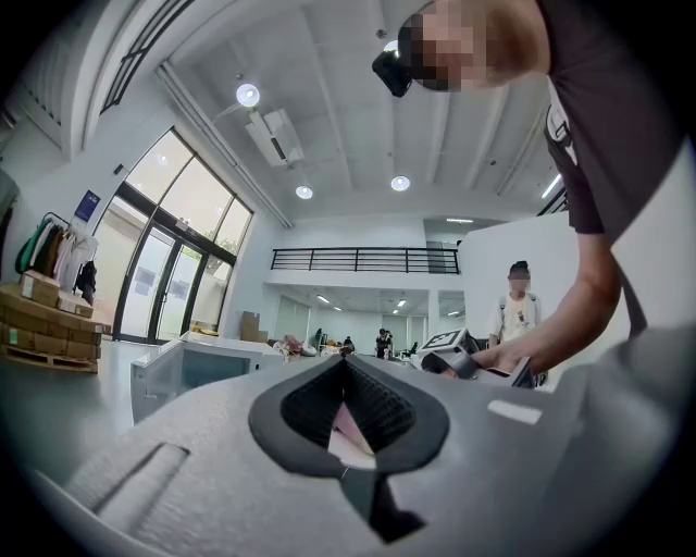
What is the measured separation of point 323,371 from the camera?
0.279ft

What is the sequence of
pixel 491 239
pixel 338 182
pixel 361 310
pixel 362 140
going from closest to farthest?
1. pixel 491 239
2. pixel 362 140
3. pixel 338 182
4. pixel 361 310

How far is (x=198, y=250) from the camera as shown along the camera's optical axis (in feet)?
9.98

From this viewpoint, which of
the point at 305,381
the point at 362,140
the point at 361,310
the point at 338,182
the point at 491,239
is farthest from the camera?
the point at 361,310

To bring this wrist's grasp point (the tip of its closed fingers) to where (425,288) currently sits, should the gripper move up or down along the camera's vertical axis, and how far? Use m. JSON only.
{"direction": "down", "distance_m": 0.252}

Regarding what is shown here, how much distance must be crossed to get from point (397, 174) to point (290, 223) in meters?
3.73

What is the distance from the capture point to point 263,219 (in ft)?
15.31

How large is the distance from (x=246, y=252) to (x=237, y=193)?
1741 millimetres

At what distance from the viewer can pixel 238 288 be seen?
3888 mm

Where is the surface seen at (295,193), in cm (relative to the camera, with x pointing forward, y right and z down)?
(501.9, -170.3, -281.2)

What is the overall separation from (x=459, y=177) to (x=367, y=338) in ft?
20.13

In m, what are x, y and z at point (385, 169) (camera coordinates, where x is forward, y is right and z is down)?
(4.011, 1.088, -2.993)

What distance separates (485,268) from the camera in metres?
2.90

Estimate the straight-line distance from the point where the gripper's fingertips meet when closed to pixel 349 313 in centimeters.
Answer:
627.9

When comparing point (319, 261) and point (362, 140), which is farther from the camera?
point (319, 261)

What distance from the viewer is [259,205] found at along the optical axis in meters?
4.43

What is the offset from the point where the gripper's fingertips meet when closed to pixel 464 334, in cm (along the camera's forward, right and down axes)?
(10.1, 17.2, 3.4)

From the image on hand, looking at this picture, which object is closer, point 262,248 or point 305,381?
point 305,381

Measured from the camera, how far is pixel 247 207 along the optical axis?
4.29 m

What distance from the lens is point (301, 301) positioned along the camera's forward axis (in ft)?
19.63

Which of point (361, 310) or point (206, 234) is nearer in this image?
point (206, 234)

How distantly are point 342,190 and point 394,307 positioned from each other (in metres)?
4.26

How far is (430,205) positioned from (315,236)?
11.945 ft

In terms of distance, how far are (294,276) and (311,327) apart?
251.6cm

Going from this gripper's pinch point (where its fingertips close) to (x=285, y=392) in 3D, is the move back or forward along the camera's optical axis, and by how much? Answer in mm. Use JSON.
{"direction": "back", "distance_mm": 49}

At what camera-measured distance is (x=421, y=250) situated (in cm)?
428.9

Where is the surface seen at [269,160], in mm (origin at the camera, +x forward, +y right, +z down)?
(3580, -2038, -3091)
